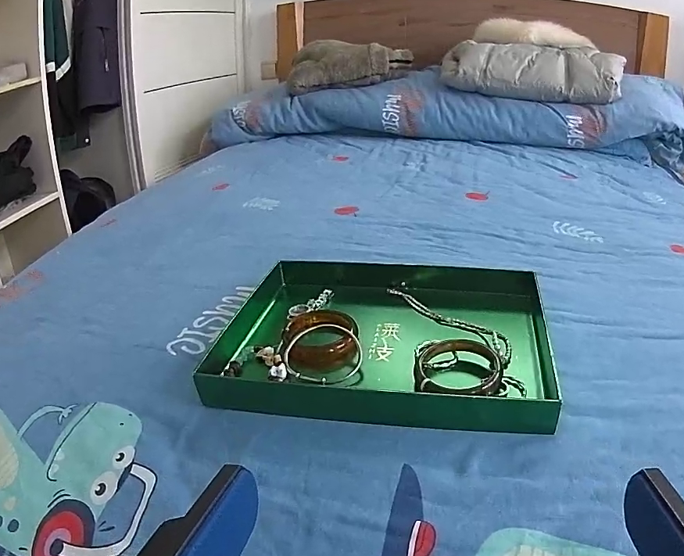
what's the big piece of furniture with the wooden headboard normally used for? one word sleeping
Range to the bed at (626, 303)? 19.7 in
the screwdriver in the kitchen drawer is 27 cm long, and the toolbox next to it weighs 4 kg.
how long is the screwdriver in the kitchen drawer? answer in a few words 27 cm
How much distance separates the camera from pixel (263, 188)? 39.7 in
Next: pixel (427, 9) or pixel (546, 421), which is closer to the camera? Pixel (546, 421)
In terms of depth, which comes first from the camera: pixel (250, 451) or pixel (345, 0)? Pixel (250, 451)
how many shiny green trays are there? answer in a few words just one
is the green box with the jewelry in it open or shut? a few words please it's open
